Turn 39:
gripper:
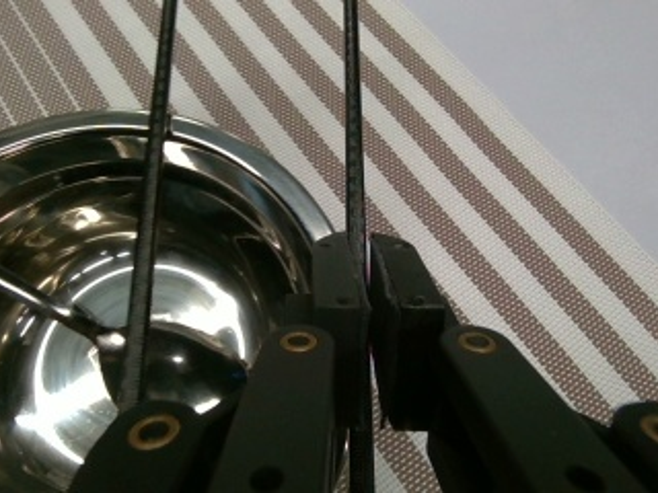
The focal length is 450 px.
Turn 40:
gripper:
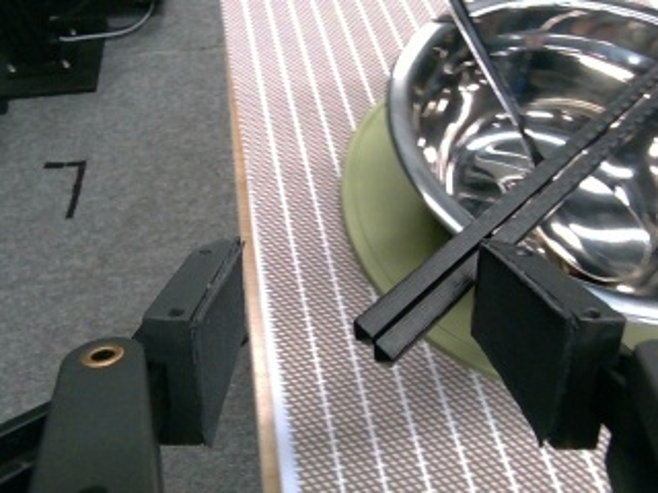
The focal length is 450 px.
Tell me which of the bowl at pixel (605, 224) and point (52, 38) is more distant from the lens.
point (52, 38)
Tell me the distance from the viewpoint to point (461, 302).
approx. 15.6 centimeters
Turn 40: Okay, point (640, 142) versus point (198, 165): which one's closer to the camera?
point (640, 142)
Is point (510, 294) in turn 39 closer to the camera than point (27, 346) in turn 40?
yes
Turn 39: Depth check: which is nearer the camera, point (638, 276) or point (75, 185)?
point (75, 185)
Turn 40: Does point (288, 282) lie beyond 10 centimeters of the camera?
yes
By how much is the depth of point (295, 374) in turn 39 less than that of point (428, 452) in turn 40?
7.5 centimeters
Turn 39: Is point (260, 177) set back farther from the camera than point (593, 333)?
no
